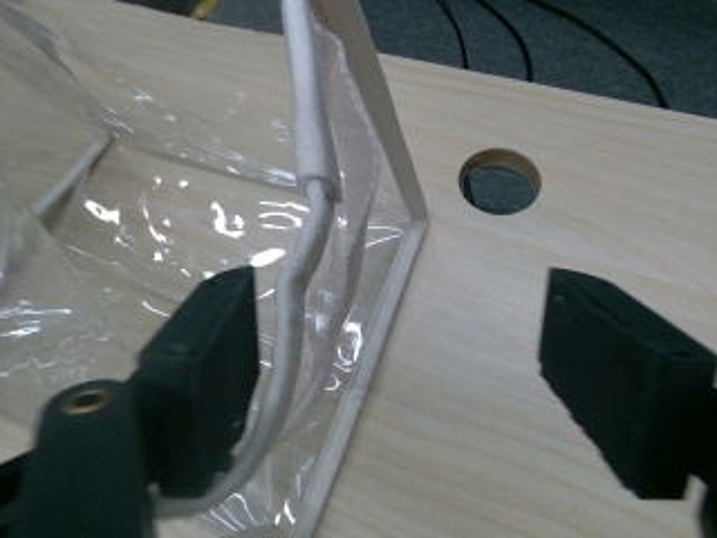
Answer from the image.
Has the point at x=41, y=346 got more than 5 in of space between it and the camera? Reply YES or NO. YES
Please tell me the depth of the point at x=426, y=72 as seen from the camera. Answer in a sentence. The camera is 14 in from the point at x=426, y=72.
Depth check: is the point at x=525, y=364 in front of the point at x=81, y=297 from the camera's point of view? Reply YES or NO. YES
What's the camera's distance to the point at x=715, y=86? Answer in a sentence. It's 42 in away.
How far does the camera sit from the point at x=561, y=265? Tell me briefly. About 11 in from the camera.
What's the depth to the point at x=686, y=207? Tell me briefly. Around 11 in.
